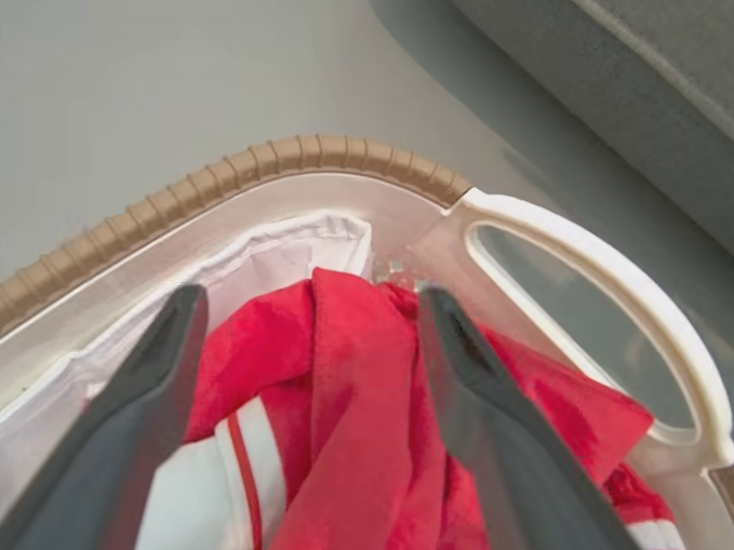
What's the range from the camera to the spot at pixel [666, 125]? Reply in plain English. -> Looking through the camera, the spot at pixel [666, 125] is about 320 millimetres away.
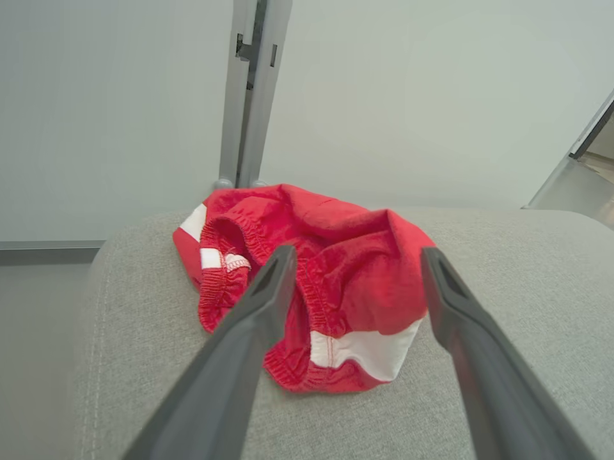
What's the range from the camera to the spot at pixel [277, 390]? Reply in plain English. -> Looking through the camera, the spot at pixel [277, 390] is about 226 millimetres away.
